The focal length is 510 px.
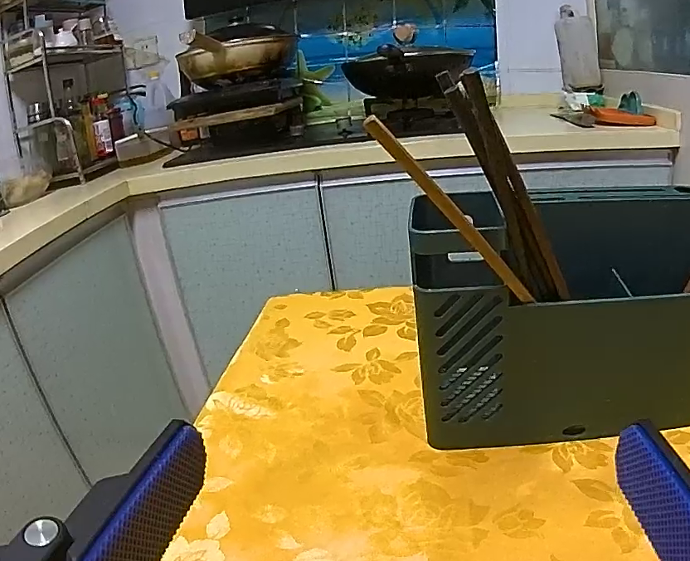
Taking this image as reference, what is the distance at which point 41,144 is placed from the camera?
1.156m

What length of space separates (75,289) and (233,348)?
436 millimetres

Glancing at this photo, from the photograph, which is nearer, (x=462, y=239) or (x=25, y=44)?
(x=462, y=239)

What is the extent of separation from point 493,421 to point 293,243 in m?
0.791

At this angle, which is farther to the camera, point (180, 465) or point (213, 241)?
point (213, 241)

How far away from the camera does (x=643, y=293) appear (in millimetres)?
313

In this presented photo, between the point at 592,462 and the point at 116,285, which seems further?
the point at 116,285

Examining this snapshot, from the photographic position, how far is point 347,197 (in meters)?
1.018

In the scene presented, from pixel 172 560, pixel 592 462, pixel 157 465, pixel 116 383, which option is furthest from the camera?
pixel 116 383

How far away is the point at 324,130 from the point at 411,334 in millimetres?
828

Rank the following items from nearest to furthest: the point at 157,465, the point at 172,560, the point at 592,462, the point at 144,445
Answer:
the point at 157,465
the point at 172,560
the point at 592,462
the point at 144,445

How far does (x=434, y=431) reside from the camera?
0.341 meters

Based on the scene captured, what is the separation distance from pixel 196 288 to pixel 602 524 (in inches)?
40.47

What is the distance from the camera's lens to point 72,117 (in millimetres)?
1171

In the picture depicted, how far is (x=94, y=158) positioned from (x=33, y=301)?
668mm

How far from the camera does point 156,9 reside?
1.401 metres

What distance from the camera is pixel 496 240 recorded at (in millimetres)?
273

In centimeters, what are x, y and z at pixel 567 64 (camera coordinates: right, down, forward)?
(62.5, -63.0, 127.9)

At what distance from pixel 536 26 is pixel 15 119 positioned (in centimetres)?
150.6

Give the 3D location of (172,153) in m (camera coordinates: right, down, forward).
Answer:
(-0.486, -0.349, 1.344)

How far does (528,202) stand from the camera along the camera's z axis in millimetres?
257

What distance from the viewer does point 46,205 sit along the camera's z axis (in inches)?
37.81

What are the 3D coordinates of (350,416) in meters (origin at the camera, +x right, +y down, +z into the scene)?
(0.003, 0.107, 0.397)
